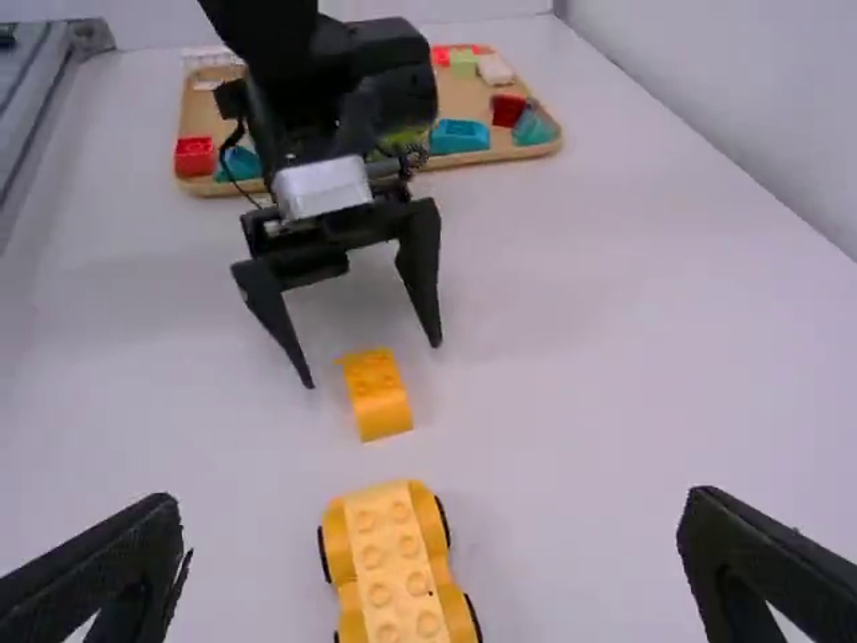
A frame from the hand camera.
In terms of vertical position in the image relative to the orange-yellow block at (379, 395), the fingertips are further down.
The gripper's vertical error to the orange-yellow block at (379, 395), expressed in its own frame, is 9.6cm down.
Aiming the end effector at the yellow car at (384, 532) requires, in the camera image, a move down.
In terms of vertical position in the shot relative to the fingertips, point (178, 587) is further down.
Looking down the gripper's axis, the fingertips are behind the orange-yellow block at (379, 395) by 18.7cm.
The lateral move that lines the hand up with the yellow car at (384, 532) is 2.1cm to the left.
